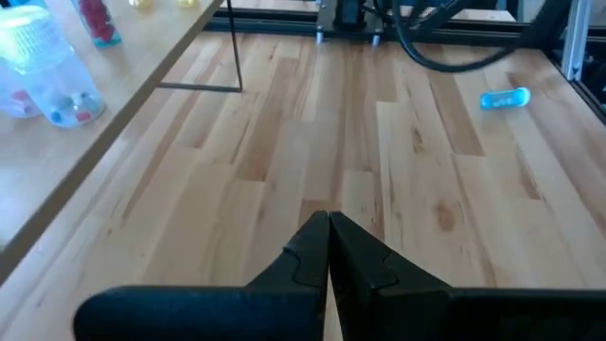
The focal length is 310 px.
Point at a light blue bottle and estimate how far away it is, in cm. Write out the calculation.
Location: (512, 98)
Edge pixels: (480, 101), (530, 96)
Size in pixels = sqrt((530 - 480)^2 + (101 - 96)^2) = 50 px
Real size ≈ 7.0 cm
Depth = focal length * real size / size in pixels = 310 * 7.0 / 50 = 43.4 cm
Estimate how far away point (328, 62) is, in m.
0.530
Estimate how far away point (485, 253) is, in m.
0.293
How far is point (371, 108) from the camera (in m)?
0.444
